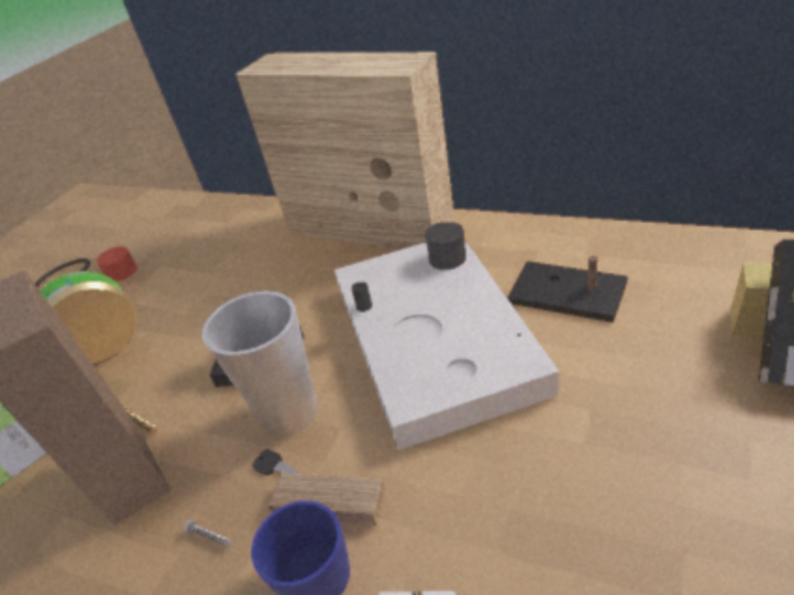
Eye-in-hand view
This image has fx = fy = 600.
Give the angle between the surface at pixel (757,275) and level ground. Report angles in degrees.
0°
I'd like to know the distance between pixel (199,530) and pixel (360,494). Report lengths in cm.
11.5 centimetres
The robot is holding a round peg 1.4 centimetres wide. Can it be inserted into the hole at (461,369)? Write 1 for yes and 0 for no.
1
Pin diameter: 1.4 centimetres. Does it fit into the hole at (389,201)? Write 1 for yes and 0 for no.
1
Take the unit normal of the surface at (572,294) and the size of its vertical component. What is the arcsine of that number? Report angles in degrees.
90°
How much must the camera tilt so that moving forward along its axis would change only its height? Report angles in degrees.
52°
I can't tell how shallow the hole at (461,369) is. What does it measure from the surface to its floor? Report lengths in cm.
0.5 centimetres
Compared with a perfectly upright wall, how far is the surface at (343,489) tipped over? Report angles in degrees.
90°
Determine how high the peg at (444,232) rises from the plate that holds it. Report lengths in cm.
3.0 centimetres
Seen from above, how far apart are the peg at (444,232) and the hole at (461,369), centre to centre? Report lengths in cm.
14.7 centimetres
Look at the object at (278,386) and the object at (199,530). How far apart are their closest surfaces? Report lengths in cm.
8.5 centimetres
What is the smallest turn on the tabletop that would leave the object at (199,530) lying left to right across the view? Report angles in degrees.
27°
